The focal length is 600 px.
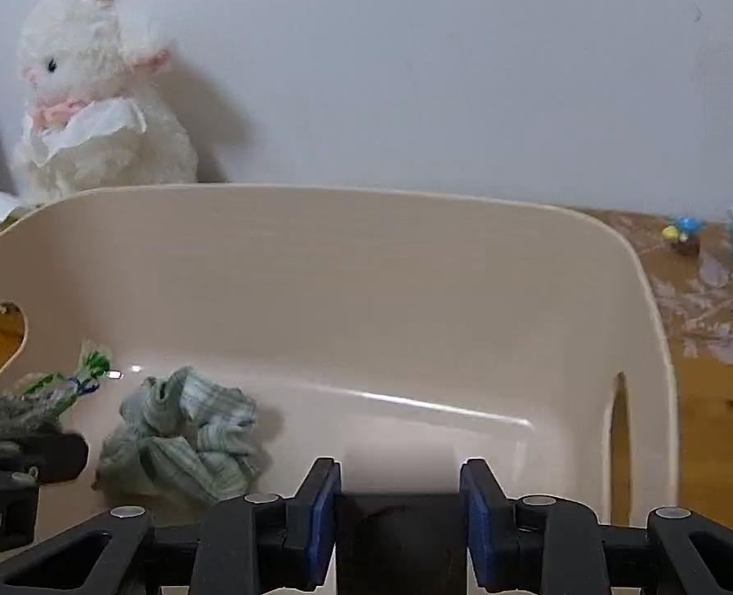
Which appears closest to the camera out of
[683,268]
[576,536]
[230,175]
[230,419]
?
[576,536]

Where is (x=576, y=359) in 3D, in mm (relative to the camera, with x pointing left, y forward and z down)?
(-91, 254, 26)

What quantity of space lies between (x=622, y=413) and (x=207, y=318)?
0.214 meters

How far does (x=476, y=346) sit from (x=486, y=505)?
183 millimetres

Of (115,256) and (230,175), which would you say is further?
(230,175)

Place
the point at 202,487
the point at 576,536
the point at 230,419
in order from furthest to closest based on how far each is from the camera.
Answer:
the point at 230,419 → the point at 202,487 → the point at 576,536

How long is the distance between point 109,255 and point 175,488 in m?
0.136

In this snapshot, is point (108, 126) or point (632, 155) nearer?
point (108, 126)

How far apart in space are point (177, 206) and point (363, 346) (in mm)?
116

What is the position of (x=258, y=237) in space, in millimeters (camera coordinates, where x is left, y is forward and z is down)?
(51, 289, -29)

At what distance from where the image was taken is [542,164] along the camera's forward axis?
48.9cm

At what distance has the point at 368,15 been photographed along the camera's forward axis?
45.2 centimetres

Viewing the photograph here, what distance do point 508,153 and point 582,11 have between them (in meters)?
0.136

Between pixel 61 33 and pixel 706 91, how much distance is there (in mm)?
507

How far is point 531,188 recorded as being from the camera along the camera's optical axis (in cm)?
50.3

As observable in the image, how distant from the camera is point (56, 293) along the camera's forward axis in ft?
1.005

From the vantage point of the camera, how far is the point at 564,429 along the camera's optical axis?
0.891 feet

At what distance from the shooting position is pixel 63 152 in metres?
0.408

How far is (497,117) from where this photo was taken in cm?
47.6

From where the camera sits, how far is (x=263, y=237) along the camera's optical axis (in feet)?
0.945

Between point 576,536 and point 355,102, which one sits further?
point 355,102

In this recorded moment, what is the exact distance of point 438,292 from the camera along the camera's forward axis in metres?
0.277

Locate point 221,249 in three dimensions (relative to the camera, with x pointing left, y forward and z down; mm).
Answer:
(71, 297, -24)
